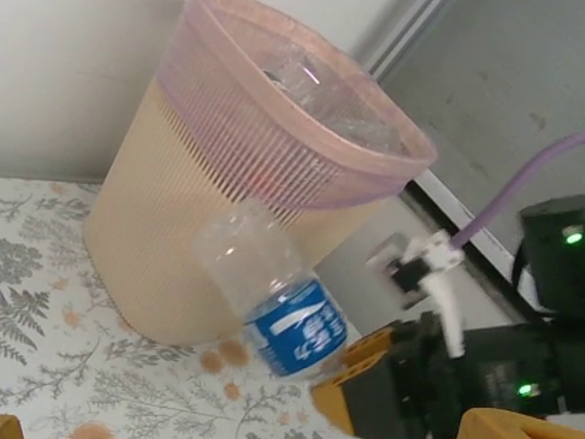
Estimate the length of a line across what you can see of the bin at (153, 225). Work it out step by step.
Real span ≈ 36.8 cm
Edge pixels: (99, 277), (339, 50)
Span in pixels = √((339 - 99)² + (277 - 50)²) = 330 px
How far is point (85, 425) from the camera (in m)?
0.478
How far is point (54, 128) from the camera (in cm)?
68.4
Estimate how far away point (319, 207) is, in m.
0.455
